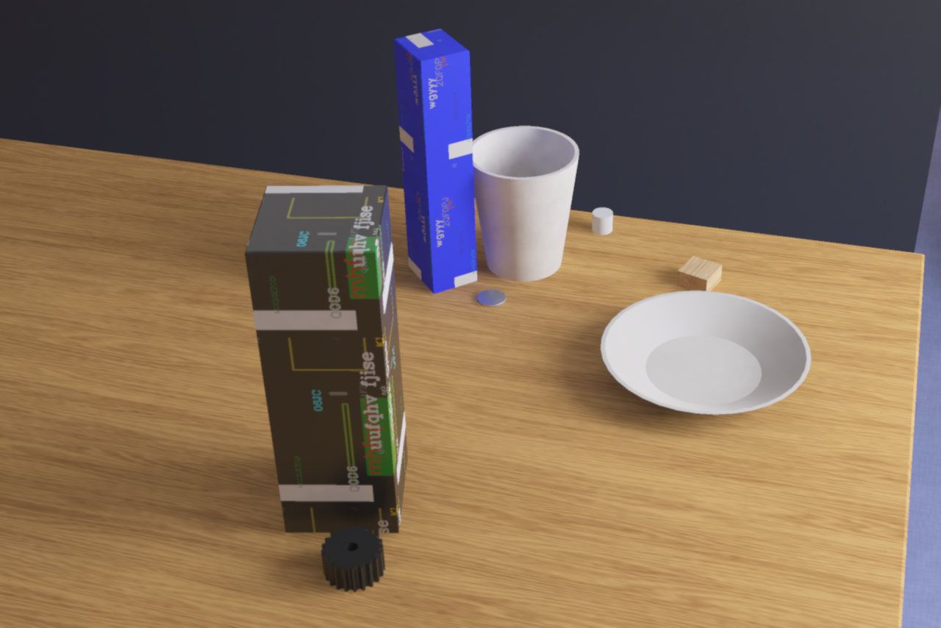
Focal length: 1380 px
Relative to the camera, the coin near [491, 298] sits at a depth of 1.073 m.
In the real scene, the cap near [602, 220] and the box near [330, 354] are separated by 0.413 m, point to point.
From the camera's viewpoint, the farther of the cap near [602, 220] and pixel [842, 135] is pixel [842, 135].
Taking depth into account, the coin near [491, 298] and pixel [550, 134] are 0.138 m apart.
